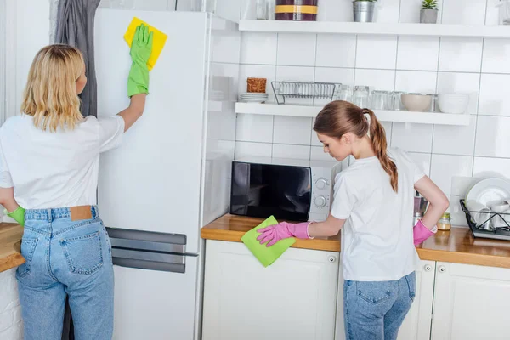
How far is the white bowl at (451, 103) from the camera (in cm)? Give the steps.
Endpoints: (437, 103), (468, 103)
Physical size ~ 13.8 cm
Size in the image = 468 - 437 = 31 px
Focal length ~ 610 px
Depth = focal length * physical size / size in the image = 610 * 13.8 / 31 = 271.5 cm
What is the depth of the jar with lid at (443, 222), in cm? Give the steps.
Endpoints: (445, 212), (445, 230)
Physical size ~ 8.5 cm
Size in the image = 230 - 212 = 18 px
Depth = focal length * physical size / size in the image = 610 * 8.5 / 18 = 288.1 cm
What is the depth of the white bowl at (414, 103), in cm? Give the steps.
Endpoints: (401, 100), (431, 102)
Physical size ~ 13.7 cm
Size in the image = sqrt((431 - 401)**2 + (102 - 100)**2) = 30 px
Depth = focal length * physical size / size in the image = 610 * 13.7 / 30 = 278.6 cm
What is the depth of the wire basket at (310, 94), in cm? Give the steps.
Endpoints: (271, 84), (340, 85)
Physical size ~ 32.3 cm
Size in the image = sqrt((340 - 271)**2 + (85 - 84)**2) = 69 px
Depth = focal length * physical size / size in the image = 610 * 32.3 / 69 = 285.6 cm
